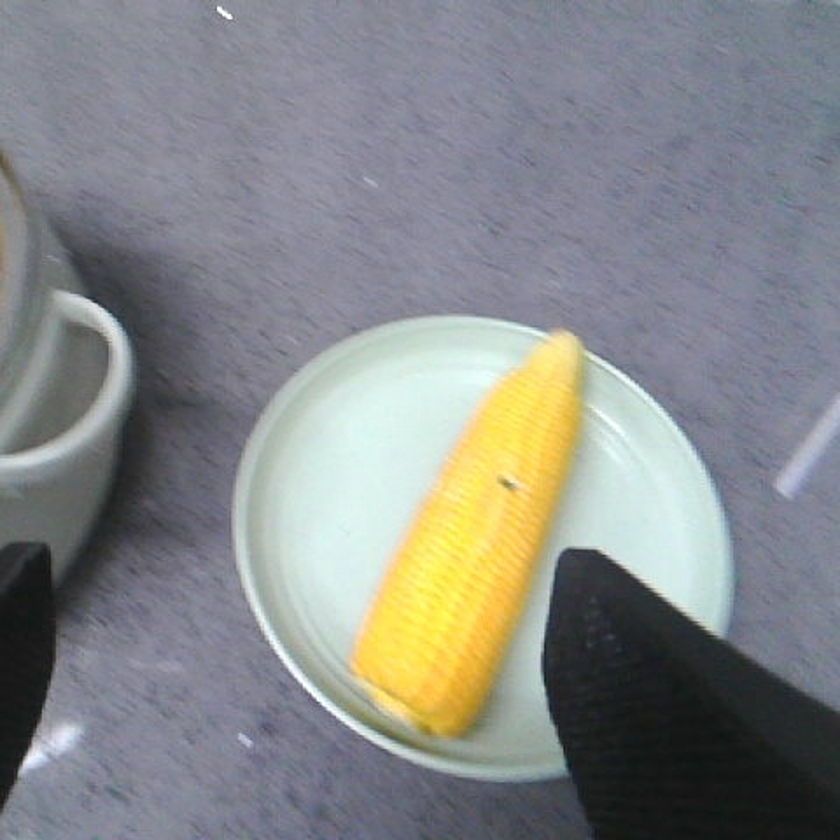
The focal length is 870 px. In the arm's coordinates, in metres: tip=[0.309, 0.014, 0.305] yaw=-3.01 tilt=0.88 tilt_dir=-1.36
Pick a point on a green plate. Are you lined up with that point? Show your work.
Green plate: at (345, 454)
Going straight down, the gripper lands at: (346, 784)
Error right in the image ≈ 0.001 m
Error up in the image ≈ 0.136 m
Image right, in the arm's axes = (cos(yaw), sin(yaw)) = (cos(-3.01), sin(-3.01)) = (-0.991, -0.131)
Image up, in the arm's axes = (-sin(yaw), cos(yaw)) = (0.131, -0.991)
Move = error right × image right + error up × image up = 0.001 × (-0.991, -0.131) + 0.136 × (0.131, -0.991) = (0.017, -0.135) m
Goal = tip + move = (0.309, 0.014) + (0.017, -0.135) = (0.326, -0.121) m
Distance to move = √(0.017² + (-0.135)²) = 0.136 m
Lined up (within 0.02 m)? 0.136 ≥ 0.02, so no
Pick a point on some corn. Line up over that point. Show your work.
Corn: at (441, 616)
Going straight down, the gripper lands at: (346, 784)
Error right in the image ≈ 0.035 m
Error up in the image ≈ 0.051 m
Image right, in the arm's axes = (cos(yaw), sin(yaw)) = (cos(-3.01), sin(-3.01)) = (-0.991, -0.131)
Image up, in the arm's axes = (-sin(yaw), cos(yaw)) = (0.131, -0.991)
Move = error right × image right + error up × image up = 0.035 × (-0.991, -0.131) + 0.051 × (0.131, -0.991) = (-0.028, -0.055) m
Goal = tip + move = (0.309, 0.014) + (-0.028, -0.055) = (0.281, -0.041) m
Distance to move = √((-0.028)² + (-0.055)²) = 0.062 m
Lined up before moving (within 0.02 m)? 0.062 ≥ 0.02, so no
